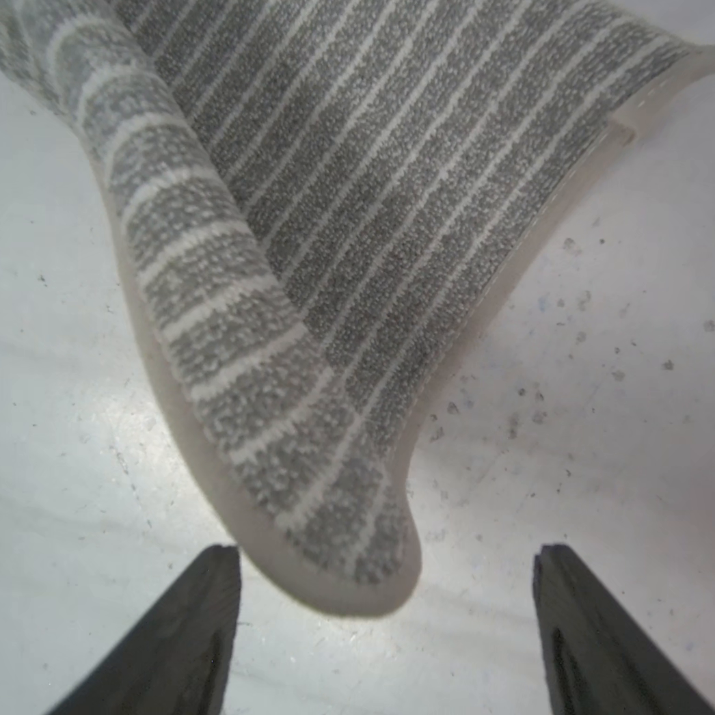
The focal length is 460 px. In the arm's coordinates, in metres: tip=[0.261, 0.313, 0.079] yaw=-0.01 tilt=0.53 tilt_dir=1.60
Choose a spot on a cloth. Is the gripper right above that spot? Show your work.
Cloth: at (354, 146)
Going straight down, the gripper lands at: (400, 482)
Error right in the image ≈ -0.016 m
Error up in the image ≈ 0.106 m
Image right, in the arm's axes = (cos(yaw), sin(yaw)) = (cos(-0.01), sin(-0.01)) = (1.000, -0.010)
Image up, in the arm's axes = (-sin(yaw), cos(yaw)) = (0.010, 1.000)
Move = error right × image right + error up × image up = -0.016 × (1.000, -0.010) + 0.106 × (0.010, 1.000) = (-0.015, 0.106) m
Goal = tip + move = (0.261, 0.313) + (-0.015, 0.106) = (0.246, 0.419) m
Distance to move = √((-0.015)² + 0.106²) = 0.107 m
Lined up (within 0.02 m)? 0.107 ≥ 0.02, so no
